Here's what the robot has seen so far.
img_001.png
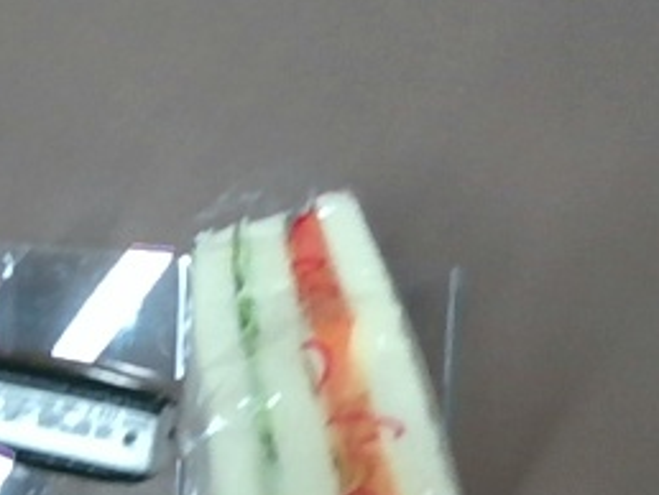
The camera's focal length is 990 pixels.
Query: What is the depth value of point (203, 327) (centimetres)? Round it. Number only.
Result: 26
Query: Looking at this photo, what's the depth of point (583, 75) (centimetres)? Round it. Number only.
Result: 45
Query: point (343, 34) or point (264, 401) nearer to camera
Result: point (264, 401)
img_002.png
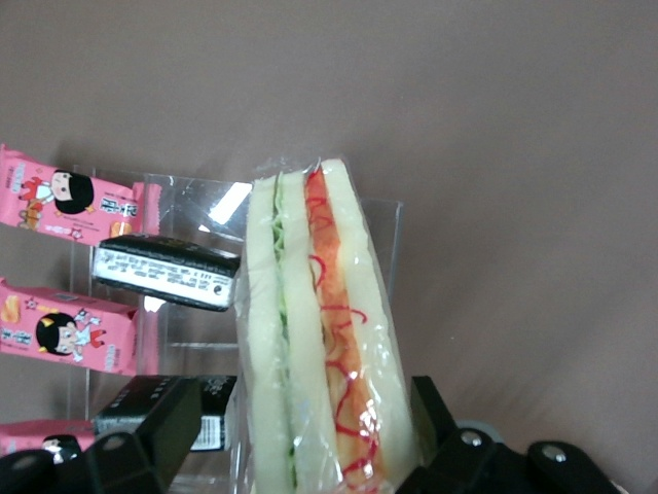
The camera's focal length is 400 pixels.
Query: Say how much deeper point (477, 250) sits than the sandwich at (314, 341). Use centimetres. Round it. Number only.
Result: 22
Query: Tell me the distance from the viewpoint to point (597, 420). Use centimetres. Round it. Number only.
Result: 39
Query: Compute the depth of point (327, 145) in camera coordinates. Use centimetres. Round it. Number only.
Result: 35
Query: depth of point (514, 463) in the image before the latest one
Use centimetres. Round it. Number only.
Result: 43
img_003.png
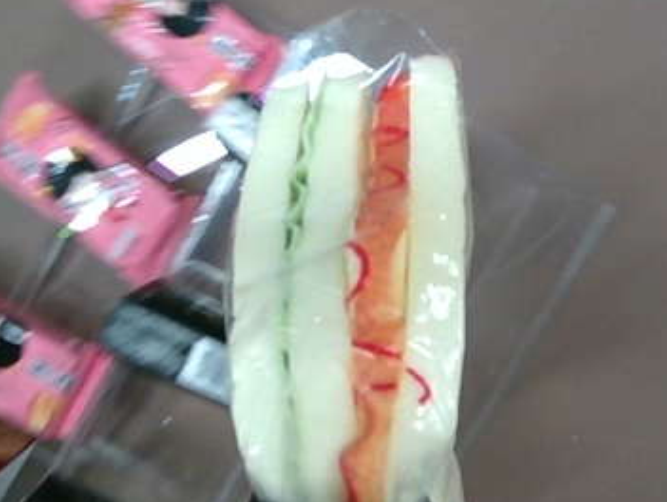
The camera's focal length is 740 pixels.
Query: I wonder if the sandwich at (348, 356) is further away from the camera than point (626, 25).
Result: nope
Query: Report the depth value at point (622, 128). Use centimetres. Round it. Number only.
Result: 43
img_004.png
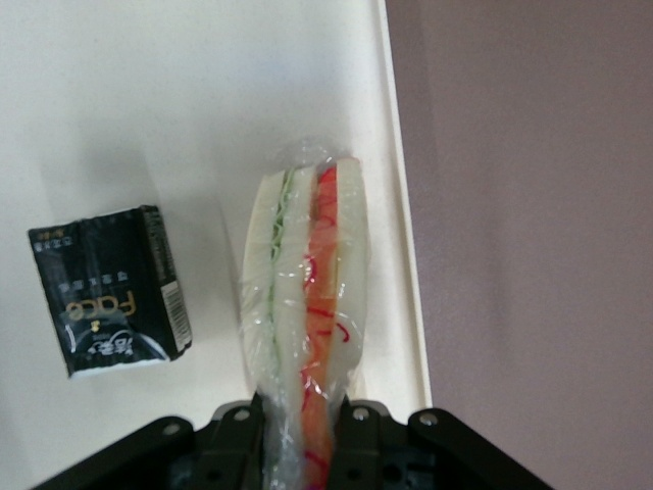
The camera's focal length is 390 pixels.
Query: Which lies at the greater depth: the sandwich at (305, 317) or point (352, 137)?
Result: point (352, 137)
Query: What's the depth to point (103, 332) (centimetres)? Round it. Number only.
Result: 18
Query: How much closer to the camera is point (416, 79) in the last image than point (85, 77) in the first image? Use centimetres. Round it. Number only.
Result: 25
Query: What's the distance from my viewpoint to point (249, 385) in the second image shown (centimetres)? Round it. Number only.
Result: 14
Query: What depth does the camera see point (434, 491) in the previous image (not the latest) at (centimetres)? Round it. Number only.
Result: 13
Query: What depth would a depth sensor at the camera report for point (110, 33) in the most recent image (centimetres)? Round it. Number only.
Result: 19
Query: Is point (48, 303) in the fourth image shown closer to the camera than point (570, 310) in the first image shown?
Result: yep
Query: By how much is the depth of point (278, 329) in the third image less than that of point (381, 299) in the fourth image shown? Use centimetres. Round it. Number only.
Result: 6
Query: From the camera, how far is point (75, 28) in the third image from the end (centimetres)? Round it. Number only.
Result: 33
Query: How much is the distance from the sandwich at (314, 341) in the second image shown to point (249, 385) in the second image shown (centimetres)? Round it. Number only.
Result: 3
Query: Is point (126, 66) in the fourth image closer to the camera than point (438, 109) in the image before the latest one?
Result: nope
